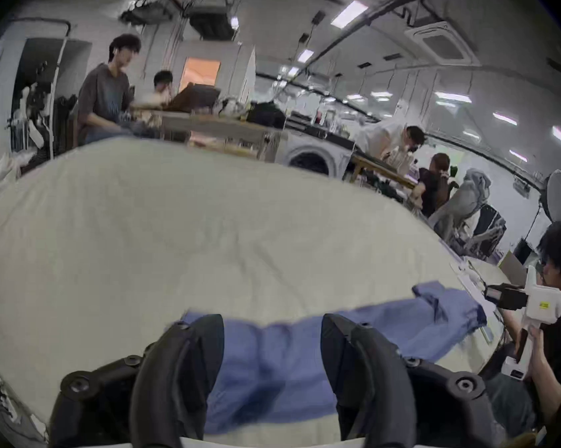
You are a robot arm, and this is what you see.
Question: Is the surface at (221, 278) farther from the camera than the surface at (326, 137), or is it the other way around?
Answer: the surface at (326, 137)

